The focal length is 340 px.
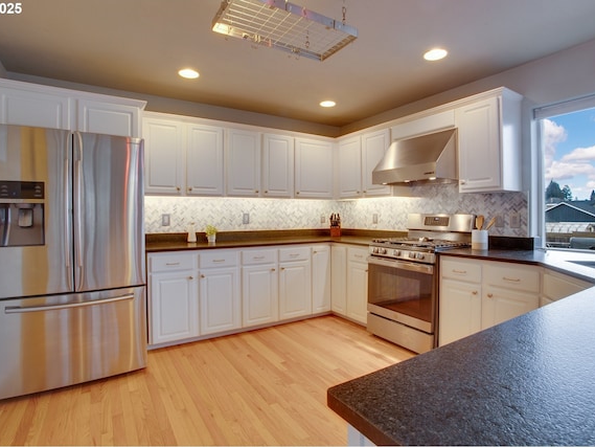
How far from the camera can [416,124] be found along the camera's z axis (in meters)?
3.47

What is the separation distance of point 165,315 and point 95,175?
1.38 meters

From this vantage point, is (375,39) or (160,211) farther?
(160,211)

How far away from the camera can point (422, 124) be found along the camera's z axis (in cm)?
340

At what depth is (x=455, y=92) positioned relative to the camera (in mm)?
3432

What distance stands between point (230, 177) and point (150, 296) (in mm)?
1497

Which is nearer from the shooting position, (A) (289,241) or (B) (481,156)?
(B) (481,156)

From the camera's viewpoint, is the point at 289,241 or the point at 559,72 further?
the point at 289,241

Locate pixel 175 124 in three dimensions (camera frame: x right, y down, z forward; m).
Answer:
(-1.26, -1.02, 3.57)

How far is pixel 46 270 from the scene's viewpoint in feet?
8.05

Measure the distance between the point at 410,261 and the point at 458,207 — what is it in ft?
2.80

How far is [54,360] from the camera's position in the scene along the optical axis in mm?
2487

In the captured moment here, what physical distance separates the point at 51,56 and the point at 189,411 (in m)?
2.92

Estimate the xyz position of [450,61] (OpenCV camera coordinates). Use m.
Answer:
(1.28, -1.36, 2.82)

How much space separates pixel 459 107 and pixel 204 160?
259cm

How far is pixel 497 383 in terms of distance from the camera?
625 millimetres

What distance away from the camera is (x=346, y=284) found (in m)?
3.91

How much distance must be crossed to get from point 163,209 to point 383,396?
11.7 ft

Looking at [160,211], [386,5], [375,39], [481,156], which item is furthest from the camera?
[160,211]

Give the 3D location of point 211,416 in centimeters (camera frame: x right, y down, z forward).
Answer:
(-53, 120, 215)

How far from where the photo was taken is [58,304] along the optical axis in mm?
2491

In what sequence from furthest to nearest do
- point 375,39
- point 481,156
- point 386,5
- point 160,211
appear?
point 160,211 → point 481,156 → point 375,39 → point 386,5

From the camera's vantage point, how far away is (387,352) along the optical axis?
307 cm
